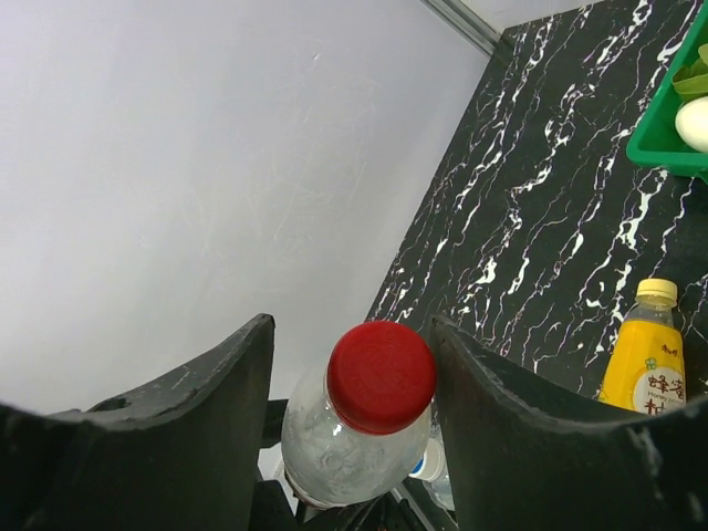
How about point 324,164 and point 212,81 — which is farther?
point 324,164

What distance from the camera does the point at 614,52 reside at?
55.5 cm

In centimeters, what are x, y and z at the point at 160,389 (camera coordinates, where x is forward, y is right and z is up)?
(8.3, -3.8, -2.3)

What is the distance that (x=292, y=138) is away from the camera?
2.391 feet

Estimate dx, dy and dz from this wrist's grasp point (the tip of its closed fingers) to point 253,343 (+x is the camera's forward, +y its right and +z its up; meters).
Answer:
(-0.032, -0.026, 0.000)

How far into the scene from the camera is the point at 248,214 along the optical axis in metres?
0.738

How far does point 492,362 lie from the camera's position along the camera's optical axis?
9.9 cm

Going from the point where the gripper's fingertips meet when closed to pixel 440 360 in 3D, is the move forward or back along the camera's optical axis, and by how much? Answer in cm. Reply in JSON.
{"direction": "back", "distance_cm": 2.2}

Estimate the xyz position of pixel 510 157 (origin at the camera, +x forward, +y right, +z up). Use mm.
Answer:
(649, 229, 169)

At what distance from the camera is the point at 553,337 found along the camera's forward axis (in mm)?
492

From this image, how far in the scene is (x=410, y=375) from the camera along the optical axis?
11.9cm

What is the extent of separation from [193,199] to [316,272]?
253 millimetres

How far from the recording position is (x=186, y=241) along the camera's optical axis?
0.712 meters

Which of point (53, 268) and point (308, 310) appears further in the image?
point (308, 310)

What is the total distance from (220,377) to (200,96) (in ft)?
2.202

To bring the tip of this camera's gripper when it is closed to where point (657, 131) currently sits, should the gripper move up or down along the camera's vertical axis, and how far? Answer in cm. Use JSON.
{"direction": "up", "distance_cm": 15.5}

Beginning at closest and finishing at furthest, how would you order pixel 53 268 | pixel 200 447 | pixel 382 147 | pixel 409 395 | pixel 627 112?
1. pixel 200 447
2. pixel 409 395
3. pixel 627 112
4. pixel 53 268
5. pixel 382 147

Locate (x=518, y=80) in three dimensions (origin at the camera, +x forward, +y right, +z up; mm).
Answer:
(695, 259, 307)

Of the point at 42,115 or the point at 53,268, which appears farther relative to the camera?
the point at 53,268

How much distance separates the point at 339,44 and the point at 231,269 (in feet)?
1.373

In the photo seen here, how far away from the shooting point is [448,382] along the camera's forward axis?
11.7 centimetres

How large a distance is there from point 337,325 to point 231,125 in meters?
0.418

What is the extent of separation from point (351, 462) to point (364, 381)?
0.221 feet

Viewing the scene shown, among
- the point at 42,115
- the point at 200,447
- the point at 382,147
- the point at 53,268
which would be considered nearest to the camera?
the point at 200,447

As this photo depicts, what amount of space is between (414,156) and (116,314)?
0.590 m

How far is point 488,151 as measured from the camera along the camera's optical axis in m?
0.699

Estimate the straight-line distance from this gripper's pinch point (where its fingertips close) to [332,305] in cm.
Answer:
70.4
